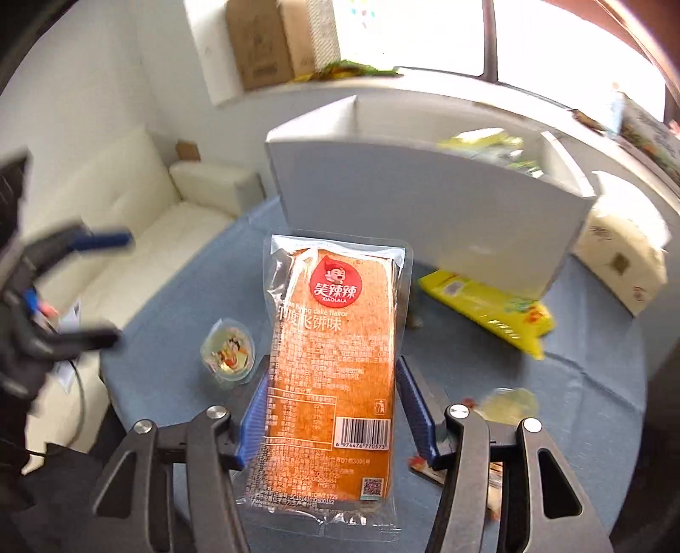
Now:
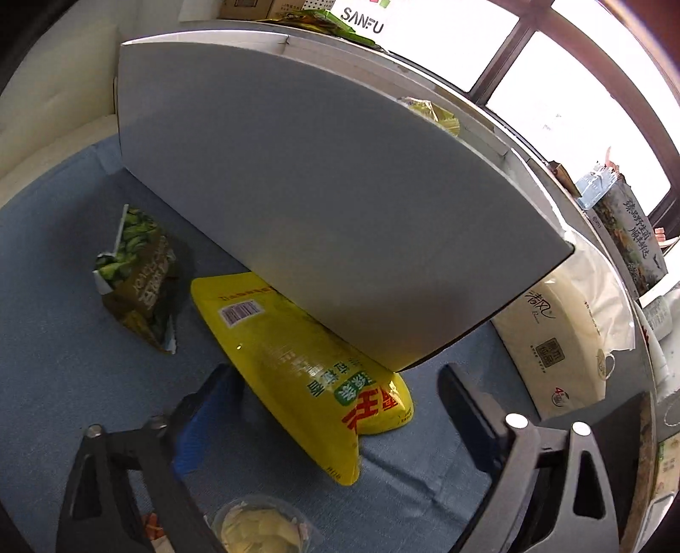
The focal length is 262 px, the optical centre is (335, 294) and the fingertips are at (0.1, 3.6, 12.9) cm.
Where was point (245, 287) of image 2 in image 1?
[445, 277]
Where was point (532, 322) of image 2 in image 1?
[600, 247]
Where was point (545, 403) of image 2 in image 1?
[632, 303]
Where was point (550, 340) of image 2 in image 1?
[616, 255]
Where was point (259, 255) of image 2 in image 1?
[439, 258]
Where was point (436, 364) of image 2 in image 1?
[556, 293]
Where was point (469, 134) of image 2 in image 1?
[511, 133]
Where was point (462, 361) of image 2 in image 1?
[569, 287]
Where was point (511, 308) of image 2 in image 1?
[582, 243]
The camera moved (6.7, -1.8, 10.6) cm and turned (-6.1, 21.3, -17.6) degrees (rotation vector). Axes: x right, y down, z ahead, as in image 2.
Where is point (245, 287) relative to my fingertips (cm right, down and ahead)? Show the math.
Same point in image 1: (445, 277)
Lens distortion: too large to triangulate
Depth ≈ 14.1 cm
Right of the camera ≈ -5.1 cm
Down from the camera ≈ -0.4 cm
From the fingertips = (right, down, depth) − fingertips = (-5.1, -0.4, 14.1) − (0.1, 3.6, 12.9) = (-5.2, -4.0, 1.2) cm
Would closing now pinch that exact spot? no
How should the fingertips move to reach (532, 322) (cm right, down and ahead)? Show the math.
Same point in image 1: (600, 247)
Lens distortion: too large to triangulate
Depth ≈ 17.4 cm
Right of the camera ≈ 16.7 cm
Down from the camera ≈ 2.4 cm
From the fingertips = (right, down, depth) − fingertips = (16.7, 2.4, 17.4) − (0.1, 3.6, 12.9) = (16.6, -1.2, 4.5) cm
Would closing now pinch that exact spot? no
